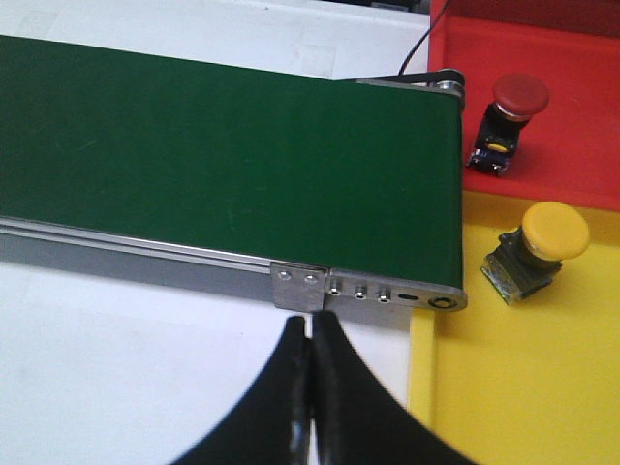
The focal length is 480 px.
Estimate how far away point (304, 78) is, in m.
0.346
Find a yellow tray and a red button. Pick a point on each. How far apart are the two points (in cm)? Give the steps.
Yellow tray: pixel (515, 383), depth ≈ 31.0 cm
Red button: pixel (521, 94), depth ≈ 33.5 cm
Offset across the image ≈ 19.3 cm
Depth offset = 33.5 − 31.0 = 2.5 cm
Total distance = √(offset across the image² + depth offset²) = √(19.3² + 2.5²) = 19.5 cm
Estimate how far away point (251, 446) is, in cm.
6.4
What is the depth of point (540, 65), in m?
0.460
